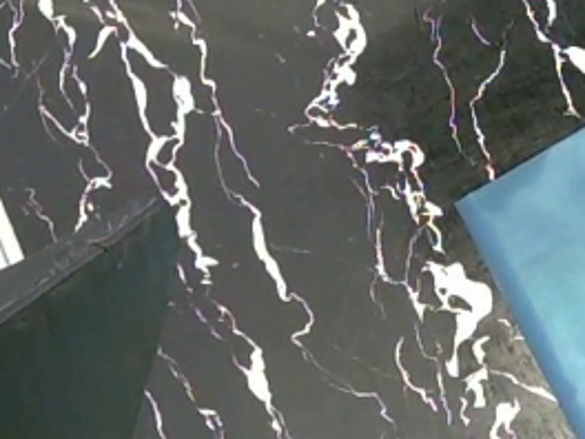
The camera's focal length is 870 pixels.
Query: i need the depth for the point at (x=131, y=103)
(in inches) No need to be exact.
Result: ~20 inches
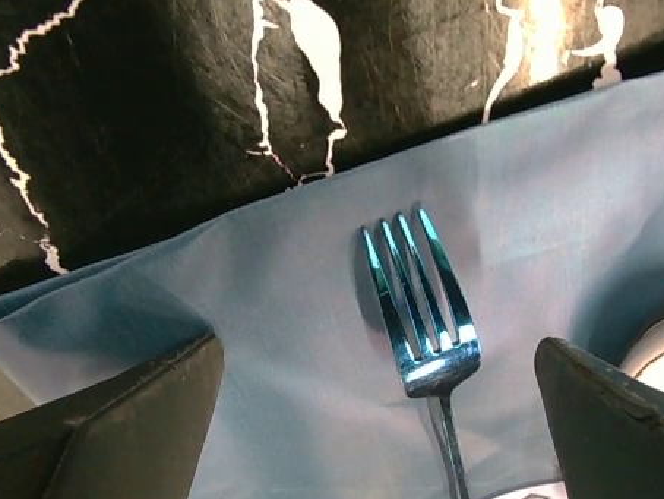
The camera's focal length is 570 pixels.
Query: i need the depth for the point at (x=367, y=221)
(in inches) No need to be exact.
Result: ~6 inches
